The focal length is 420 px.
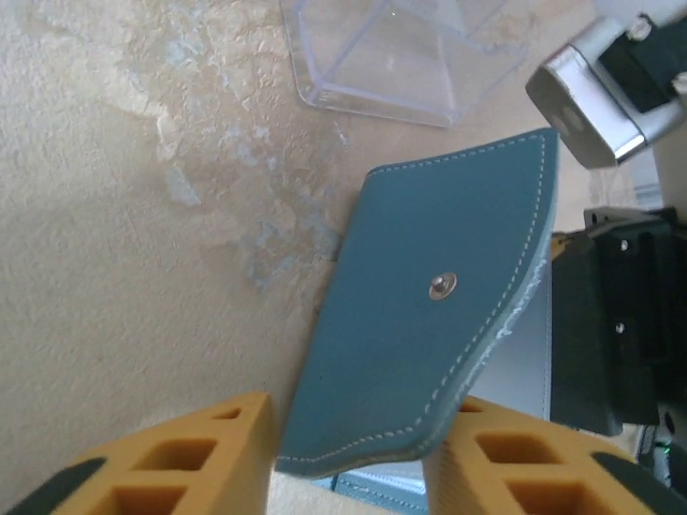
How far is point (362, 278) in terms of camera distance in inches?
4.99

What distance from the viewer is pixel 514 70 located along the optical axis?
1.001ft

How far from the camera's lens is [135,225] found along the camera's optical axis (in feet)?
0.34

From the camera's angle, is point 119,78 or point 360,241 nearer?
point 119,78

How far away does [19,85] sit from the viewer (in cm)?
9.1

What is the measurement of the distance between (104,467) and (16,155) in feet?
0.23

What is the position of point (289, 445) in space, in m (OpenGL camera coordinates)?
(-0.013, -0.049, -0.107)

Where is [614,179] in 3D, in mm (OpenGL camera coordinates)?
(321, 87, -483)

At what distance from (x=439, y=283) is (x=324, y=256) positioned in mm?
56

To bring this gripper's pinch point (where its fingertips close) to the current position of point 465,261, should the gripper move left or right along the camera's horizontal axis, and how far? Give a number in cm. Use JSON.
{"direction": "right", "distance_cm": 2.9}

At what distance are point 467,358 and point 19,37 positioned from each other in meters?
0.12

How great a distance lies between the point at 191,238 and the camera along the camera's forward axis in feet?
0.38

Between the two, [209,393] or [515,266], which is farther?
[209,393]

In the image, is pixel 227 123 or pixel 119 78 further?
pixel 227 123

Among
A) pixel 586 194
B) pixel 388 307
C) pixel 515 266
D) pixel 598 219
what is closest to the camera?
pixel 515 266

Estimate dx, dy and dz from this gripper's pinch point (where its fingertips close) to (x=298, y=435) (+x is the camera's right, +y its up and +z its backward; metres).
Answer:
(-0.011, -0.012, -0.013)

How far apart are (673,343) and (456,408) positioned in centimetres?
8.7

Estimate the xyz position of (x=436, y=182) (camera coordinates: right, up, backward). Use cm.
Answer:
(2.9, 2.2, -12.6)

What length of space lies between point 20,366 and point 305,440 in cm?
6.5

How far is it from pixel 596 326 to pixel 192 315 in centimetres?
11.7

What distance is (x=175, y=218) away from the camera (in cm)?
11.2

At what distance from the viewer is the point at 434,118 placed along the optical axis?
0.698 feet

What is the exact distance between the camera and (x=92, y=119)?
0.329 ft

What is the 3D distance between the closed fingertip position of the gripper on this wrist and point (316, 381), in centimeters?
2.4

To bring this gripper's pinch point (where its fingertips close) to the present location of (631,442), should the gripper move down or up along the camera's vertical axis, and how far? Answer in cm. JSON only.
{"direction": "down", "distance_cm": 15.1}

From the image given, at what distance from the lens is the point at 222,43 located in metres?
0.13

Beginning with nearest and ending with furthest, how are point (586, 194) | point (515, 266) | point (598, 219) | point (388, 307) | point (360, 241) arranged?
point (515, 266) → point (388, 307) → point (360, 241) → point (598, 219) → point (586, 194)
